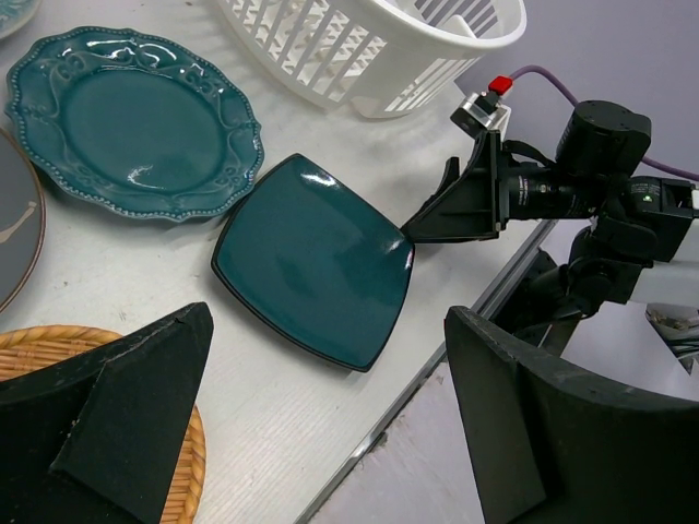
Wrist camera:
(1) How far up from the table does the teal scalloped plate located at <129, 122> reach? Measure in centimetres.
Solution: Approximately 2 centimeters.
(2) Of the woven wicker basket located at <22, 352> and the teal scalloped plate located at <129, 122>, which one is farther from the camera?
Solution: The teal scalloped plate.
